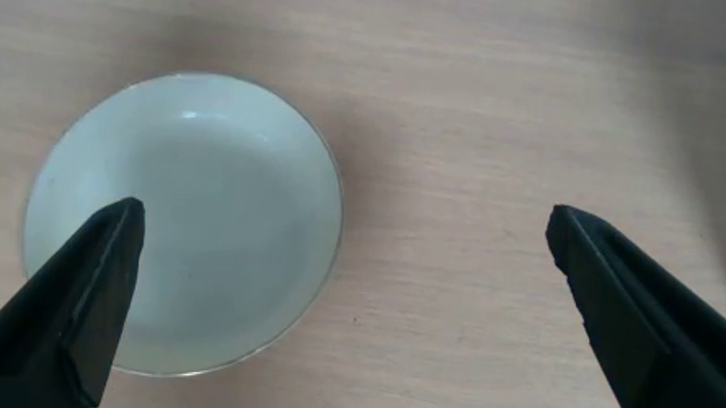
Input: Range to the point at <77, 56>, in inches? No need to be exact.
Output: 12 inches.
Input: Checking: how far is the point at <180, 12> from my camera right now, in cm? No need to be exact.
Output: 32 centimetres.
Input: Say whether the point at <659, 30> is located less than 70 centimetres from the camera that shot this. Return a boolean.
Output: True
